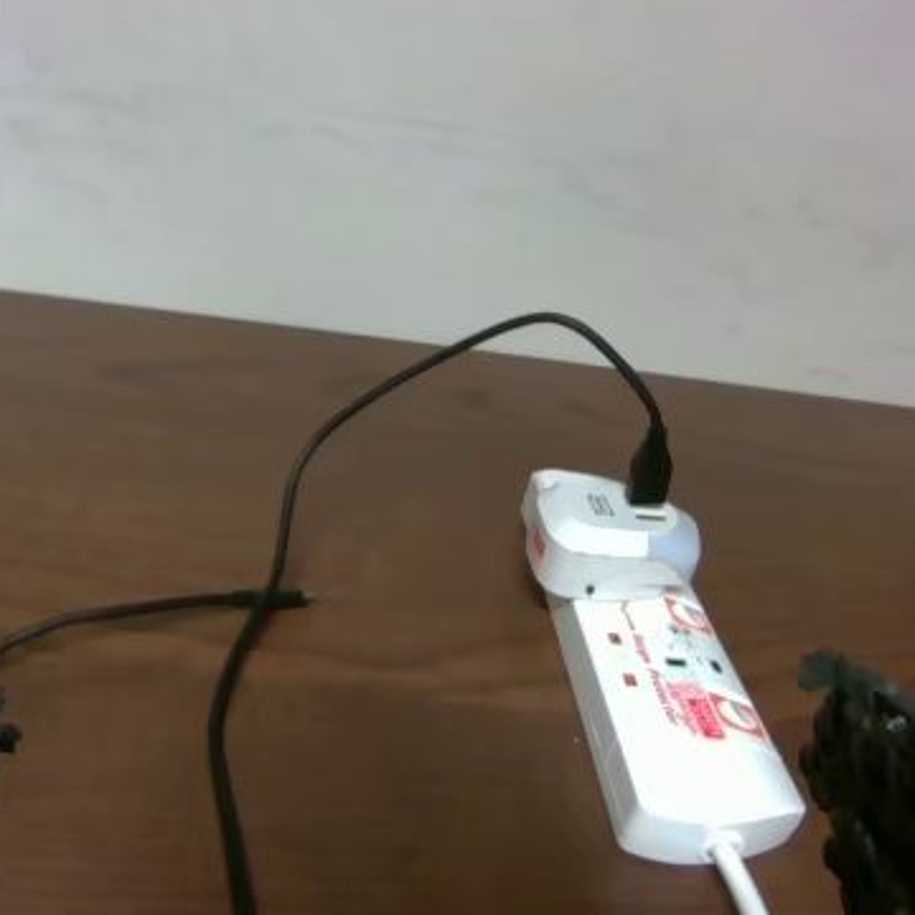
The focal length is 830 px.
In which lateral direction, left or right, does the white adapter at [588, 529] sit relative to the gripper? right
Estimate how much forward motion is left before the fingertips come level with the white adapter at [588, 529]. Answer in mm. 215
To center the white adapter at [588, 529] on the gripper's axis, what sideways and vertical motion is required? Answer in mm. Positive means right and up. (80, -93)
